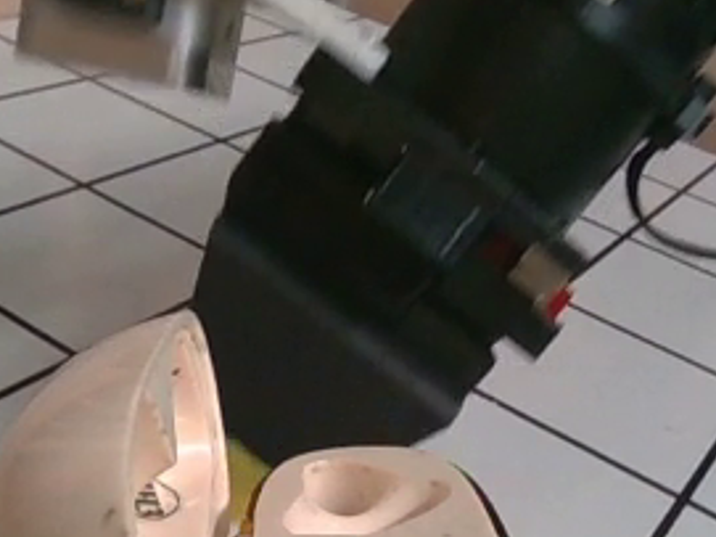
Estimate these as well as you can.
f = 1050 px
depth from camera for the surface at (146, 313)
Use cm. Close to 41.0cm.
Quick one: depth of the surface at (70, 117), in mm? Close to 559mm.
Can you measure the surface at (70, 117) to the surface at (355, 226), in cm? My estimate is 40.0cm.
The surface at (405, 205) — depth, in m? I'd estimate 0.183m.
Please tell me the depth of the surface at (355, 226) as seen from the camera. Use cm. Approximately 19.5cm.
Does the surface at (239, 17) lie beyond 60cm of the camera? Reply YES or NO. NO.
